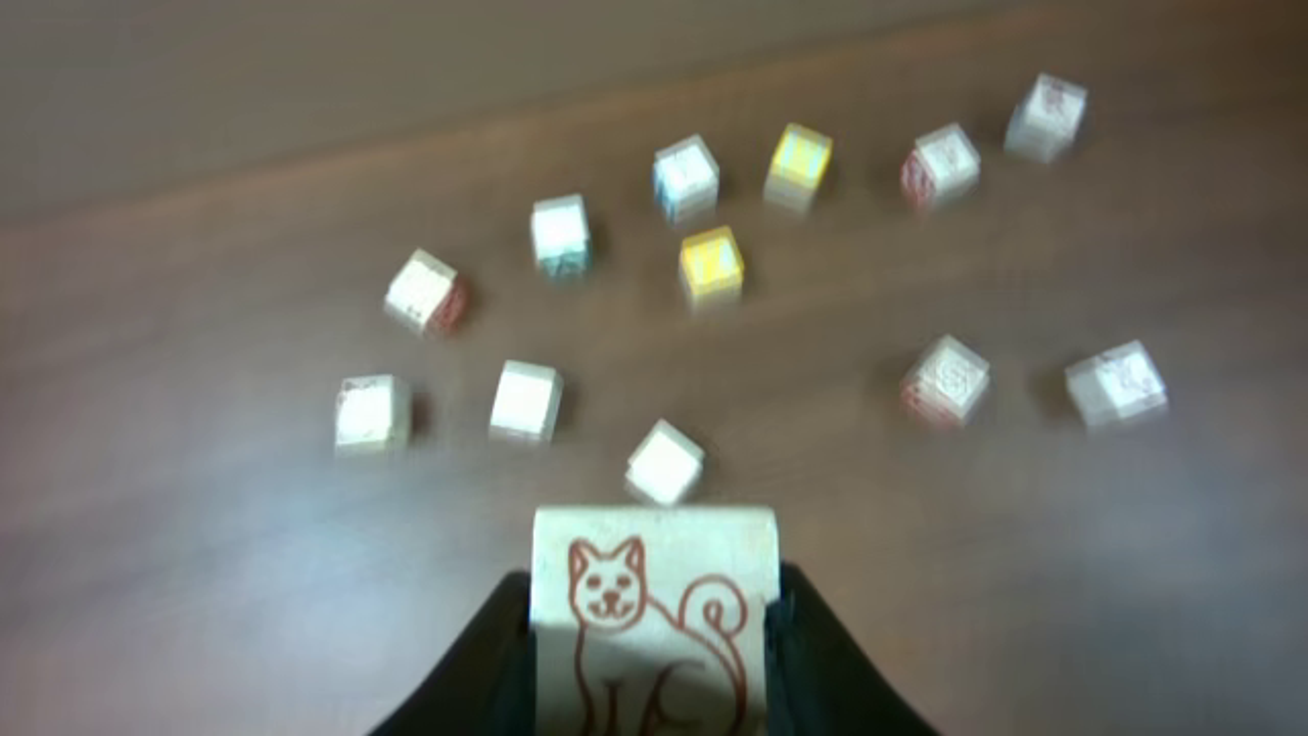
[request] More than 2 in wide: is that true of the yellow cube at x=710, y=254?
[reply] nope
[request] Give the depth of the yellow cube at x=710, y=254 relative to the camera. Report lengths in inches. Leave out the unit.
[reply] 15.0
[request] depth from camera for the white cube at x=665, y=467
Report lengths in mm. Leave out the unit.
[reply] 353
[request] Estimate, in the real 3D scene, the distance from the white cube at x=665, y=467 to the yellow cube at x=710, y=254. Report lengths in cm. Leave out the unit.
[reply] 12.4
